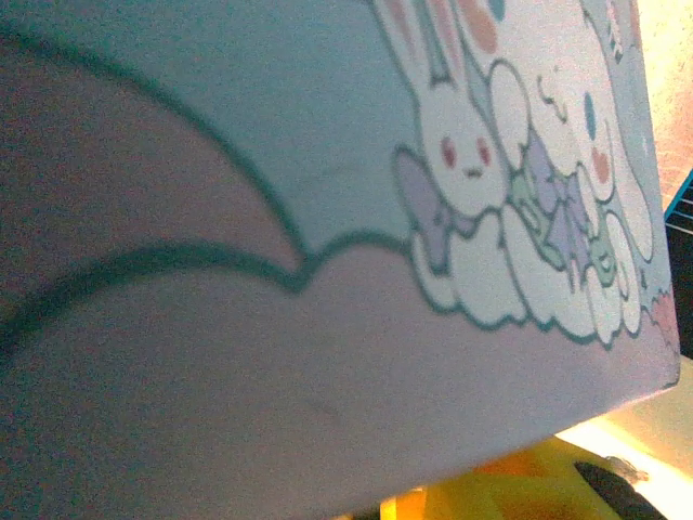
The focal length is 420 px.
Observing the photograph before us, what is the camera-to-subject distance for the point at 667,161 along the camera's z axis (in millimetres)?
441

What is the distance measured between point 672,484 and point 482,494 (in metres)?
0.404

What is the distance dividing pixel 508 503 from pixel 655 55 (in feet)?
1.247

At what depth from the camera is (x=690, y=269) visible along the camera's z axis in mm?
550

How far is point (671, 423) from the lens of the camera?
0.348 meters

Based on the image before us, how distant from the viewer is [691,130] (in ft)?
1.450

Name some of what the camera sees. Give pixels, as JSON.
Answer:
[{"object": "pale blue cartoon tin", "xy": [325, 163]}]

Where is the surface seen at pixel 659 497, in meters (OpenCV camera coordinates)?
(0.264, 0.200, 0.352)

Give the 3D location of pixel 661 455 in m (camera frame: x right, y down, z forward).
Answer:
(0.258, 0.161, 0.342)

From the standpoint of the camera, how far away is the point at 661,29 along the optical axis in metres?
0.298

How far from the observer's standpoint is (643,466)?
35.4 centimetres

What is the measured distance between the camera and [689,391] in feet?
1.195

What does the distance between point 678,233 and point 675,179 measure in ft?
0.379

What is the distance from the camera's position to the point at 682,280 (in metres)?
0.554
